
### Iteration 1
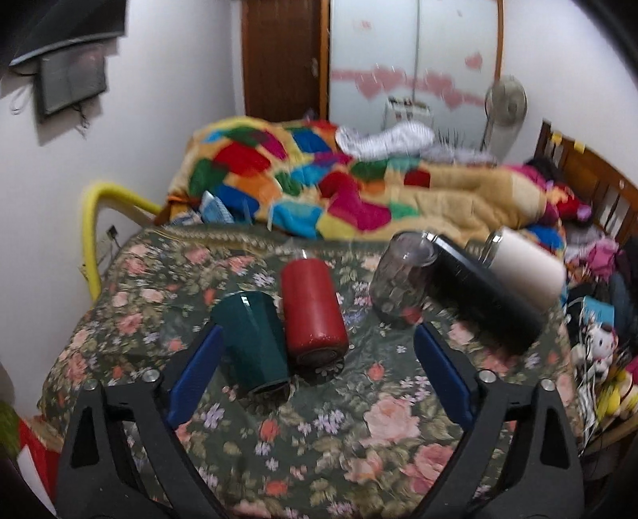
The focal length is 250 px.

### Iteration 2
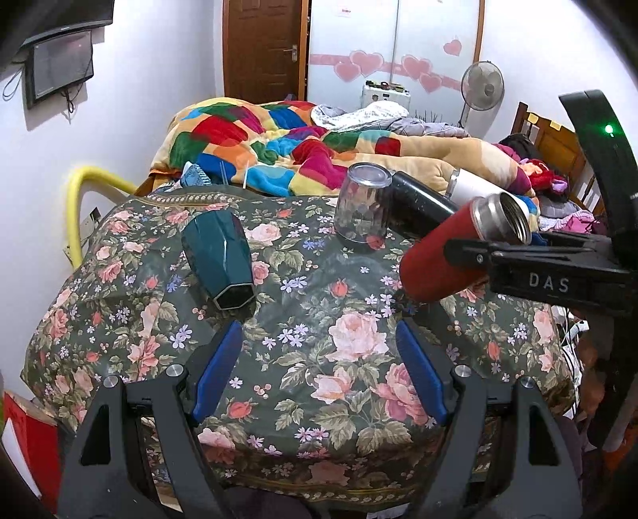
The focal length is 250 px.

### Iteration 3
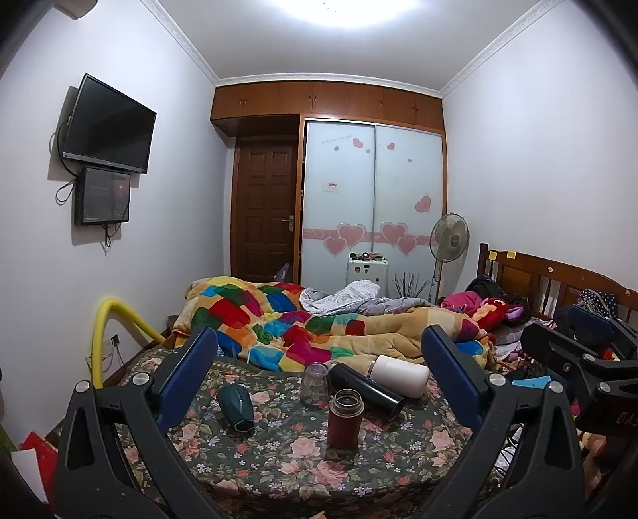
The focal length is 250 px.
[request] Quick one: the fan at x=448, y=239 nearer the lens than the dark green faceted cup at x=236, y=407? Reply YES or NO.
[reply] NO
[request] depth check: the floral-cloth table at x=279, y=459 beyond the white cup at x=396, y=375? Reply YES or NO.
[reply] NO
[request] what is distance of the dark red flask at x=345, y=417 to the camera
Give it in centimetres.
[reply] Somewhere near 33.7 cm.
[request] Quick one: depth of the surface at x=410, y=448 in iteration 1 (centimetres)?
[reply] I'd estimate 17.1 cm.
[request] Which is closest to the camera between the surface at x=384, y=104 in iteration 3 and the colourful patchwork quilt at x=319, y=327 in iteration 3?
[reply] The colourful patchwork quilt at x=319, y=327 in iteration 3 is closer to the camera.
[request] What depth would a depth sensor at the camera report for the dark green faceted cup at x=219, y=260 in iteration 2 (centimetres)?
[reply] 21.3 cm, roughly.
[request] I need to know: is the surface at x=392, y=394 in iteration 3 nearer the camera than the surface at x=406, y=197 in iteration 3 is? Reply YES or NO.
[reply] YES
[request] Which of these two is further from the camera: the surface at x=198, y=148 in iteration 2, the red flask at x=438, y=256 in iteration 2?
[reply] The surface at x=198, y=148 in iteration 2, I'd say.
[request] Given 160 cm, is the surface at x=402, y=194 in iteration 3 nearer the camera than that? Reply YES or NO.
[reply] NO
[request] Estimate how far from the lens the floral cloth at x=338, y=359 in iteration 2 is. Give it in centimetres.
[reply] Maybe 21.0 cm.
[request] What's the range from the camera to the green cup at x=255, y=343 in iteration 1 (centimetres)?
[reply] Roughly 19.9 cm from the viewpoint.
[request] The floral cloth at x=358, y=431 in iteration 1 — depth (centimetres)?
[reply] Around 18.9 cm.
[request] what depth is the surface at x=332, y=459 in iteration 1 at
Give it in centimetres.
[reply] It's about 17.0 cm away.
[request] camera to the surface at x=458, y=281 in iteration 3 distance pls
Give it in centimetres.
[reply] The depth is 208.8 cm.
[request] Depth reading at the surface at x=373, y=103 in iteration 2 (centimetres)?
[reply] The depth is 92.7 cm.
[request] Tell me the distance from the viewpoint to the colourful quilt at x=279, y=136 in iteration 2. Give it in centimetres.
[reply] It's 81.0 cm away.
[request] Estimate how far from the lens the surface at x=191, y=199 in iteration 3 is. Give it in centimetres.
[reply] About 211.5 cm.
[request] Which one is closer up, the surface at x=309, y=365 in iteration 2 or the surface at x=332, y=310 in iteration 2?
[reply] The surface at x=309, y=365 in iteration 2, I think.
